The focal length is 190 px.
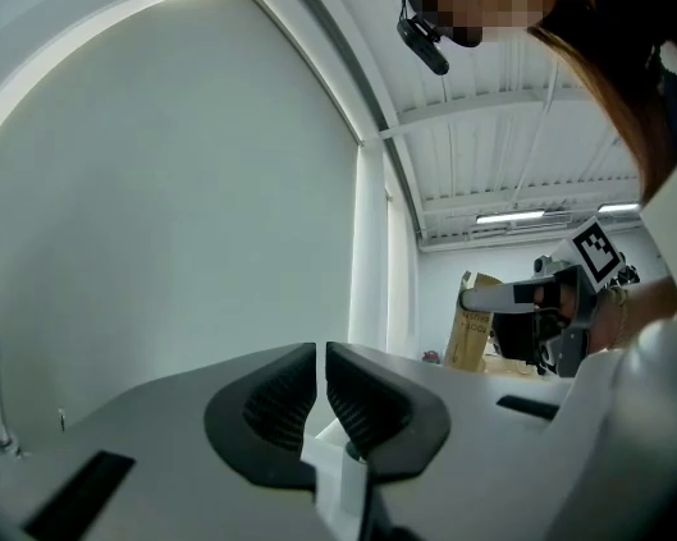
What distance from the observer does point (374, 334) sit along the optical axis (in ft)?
4.075

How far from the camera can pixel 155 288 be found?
331mm

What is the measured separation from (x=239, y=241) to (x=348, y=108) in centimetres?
145.8

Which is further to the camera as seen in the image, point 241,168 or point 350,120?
point 350,120

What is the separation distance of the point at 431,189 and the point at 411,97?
160.5 centimetres

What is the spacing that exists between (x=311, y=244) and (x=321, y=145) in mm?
636

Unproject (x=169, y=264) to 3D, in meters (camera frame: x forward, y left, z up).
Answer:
(0.361, 0.397, 0.006)

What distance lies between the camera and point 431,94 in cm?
129.6

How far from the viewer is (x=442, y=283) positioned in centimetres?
405.4

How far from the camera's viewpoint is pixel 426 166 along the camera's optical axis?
2.280 meters

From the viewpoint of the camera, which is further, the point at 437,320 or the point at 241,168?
the point at 437,320

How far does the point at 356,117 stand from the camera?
52.37 inches

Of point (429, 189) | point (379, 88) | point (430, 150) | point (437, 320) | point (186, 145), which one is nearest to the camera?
point (186, 145)

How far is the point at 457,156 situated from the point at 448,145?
25.7cm

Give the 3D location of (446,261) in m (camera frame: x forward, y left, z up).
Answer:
(4.087, -2.410, 0.166)

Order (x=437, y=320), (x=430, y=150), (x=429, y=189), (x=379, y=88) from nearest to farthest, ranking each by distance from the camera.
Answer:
(x=379, y=88) → (x=430, y=150) → (x=429, y=189) → (x=437, y=320)

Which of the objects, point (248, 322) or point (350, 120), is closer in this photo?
point (248, 322)

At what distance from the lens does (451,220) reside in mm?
3524

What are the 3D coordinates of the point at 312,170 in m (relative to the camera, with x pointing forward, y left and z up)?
(0.926, 0.129, 0.524)

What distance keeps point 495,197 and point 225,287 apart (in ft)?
12.104

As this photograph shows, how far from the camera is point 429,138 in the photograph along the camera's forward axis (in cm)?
183.3

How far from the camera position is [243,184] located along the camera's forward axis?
0.552 m

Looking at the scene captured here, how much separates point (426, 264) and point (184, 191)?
4541 millimetres
